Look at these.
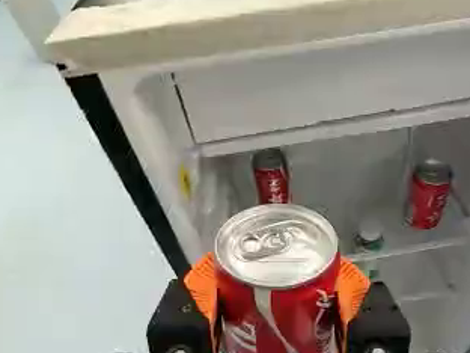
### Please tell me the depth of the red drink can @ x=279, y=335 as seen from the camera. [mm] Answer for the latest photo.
The camera is 175mm from the red drink can @ x=279, y=335.

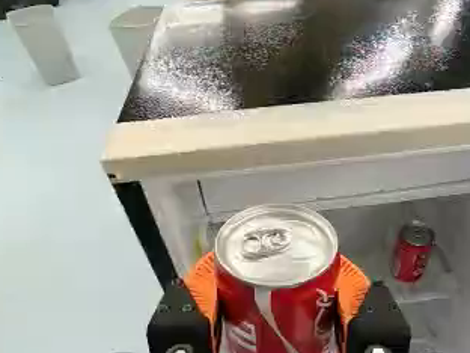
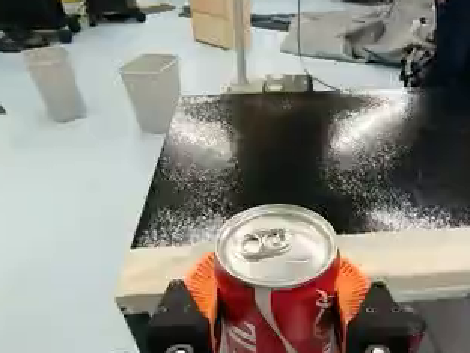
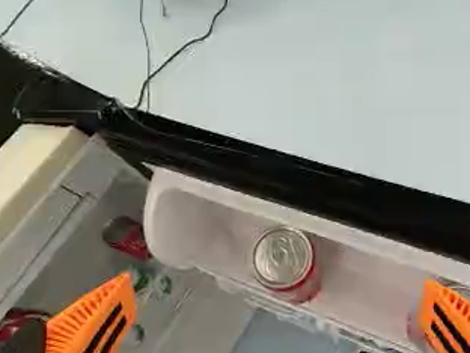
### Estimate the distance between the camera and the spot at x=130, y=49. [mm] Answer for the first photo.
It's roughly 232mm from the lens.

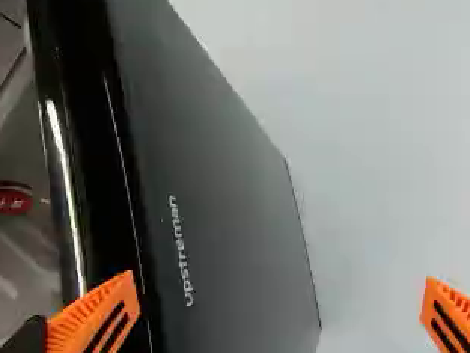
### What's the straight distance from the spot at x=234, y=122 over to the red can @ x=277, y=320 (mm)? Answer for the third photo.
Approximately 393mm.

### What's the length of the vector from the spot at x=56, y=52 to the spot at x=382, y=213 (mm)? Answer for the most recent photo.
About 826mm apart.

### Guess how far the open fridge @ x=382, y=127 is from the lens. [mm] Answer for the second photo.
I'd say 259mm.

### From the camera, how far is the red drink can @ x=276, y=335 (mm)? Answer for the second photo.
170mm from the camera.

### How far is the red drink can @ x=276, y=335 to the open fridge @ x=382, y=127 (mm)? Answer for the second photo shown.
Straight line: 171mm.

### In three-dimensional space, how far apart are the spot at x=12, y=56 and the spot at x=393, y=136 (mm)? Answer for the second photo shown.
Just about 3309mm.

